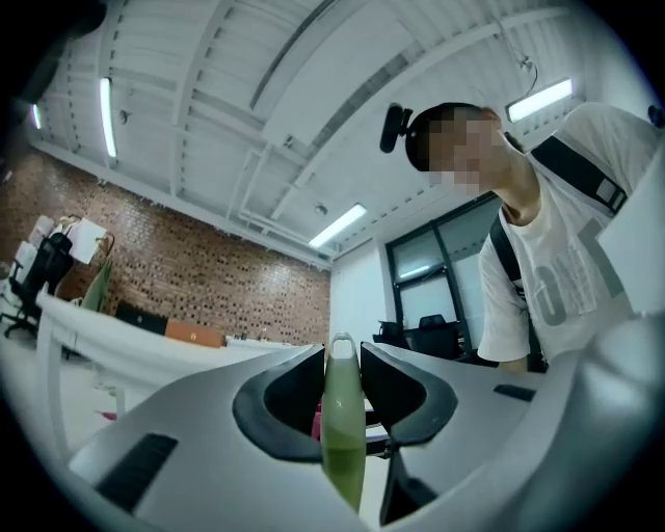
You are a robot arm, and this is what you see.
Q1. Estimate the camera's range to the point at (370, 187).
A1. approximately 2.164 m

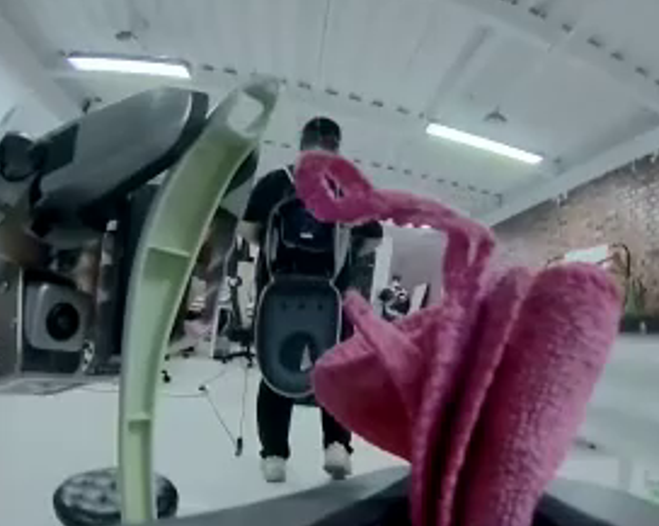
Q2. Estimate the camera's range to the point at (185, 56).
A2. approximately 3.435 m

